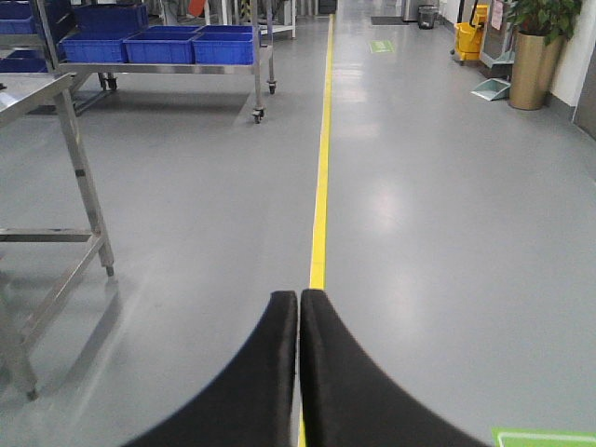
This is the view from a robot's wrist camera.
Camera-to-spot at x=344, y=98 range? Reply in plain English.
The depth is 12.4 ft.
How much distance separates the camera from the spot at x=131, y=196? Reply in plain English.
It's about 7.7 ft away.
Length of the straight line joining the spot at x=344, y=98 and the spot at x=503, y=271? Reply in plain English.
Around 7.6 ft, point to point.
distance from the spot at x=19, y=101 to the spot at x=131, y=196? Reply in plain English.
They're about 3.9 ft apart.
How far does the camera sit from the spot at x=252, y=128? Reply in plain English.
That's 10.4 ft.
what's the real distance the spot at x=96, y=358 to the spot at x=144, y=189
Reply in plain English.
Estimated: 3.7 ft.
